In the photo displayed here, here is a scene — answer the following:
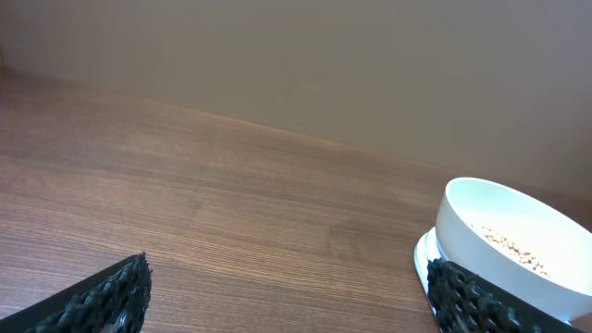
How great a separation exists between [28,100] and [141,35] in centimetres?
20.6

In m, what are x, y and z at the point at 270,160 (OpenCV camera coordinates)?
(-0.044, -0.011, 0.496)

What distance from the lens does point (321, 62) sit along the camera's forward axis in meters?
0.553

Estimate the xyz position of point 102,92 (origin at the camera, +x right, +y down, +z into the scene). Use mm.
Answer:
(-366, -141, 559)

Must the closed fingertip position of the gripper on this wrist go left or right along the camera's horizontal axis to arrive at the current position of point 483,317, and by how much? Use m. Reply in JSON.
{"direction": "right", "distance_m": 0.047}

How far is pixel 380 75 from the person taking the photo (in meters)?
0.563

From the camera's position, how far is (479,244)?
0.866ft

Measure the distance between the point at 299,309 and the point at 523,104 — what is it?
59.8 cm

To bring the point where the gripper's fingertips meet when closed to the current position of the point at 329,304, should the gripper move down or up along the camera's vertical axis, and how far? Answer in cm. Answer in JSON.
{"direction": "down", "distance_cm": 9.8}

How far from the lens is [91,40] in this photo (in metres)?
0.538

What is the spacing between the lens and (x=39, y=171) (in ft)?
1.121

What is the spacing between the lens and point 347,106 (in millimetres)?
594

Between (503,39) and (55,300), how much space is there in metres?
0.673

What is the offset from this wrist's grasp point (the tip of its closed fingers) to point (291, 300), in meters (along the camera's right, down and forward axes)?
(-0.004, 0.091, 0.185)

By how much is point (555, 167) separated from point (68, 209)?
2.881 ft

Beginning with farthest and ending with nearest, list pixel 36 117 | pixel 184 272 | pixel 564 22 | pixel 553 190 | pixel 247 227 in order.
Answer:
pixel 553 190 > pixel 564 22 > pixel 36 117 > pixel 247 227 > pixel 184 272

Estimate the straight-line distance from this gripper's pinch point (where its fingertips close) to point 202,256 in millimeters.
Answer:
230

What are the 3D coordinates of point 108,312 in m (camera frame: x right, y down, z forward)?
(-0.048, 0.037, 0.076)

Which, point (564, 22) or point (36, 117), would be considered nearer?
point (36, 117)

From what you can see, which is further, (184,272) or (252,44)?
(252,44)

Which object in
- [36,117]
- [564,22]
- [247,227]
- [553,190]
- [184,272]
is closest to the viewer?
[184,272]

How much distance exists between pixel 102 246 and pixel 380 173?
0.439 meters

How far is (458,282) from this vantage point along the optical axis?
8.4 cm

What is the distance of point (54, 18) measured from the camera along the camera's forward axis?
522mm

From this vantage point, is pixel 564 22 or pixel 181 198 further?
pixel 564 22

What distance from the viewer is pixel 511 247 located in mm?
359

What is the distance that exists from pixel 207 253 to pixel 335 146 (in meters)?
0.371
